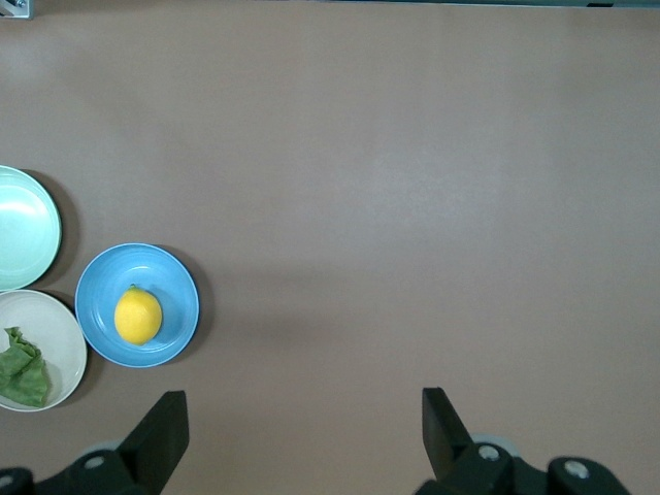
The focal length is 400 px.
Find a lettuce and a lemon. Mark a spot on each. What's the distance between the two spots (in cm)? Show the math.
Lettuce: pixel (22, 371), depth ≈ 64.1 cm
Lemon: pixel (137, 316), depth ≈ 58.8 cm
Offset across the image ≈ 23.7 cm
Depth offset = 64.1 - 58.8 = 5.3 cm
Straight-line distance = √(offset across the image² + depth offset²) = √(23.7² + 5.3²) = 24.3 cm
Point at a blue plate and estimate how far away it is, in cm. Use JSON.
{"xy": [174, 278], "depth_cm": 63.5}
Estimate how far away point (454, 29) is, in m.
0.607
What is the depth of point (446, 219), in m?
0.623
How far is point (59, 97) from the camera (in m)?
0.639
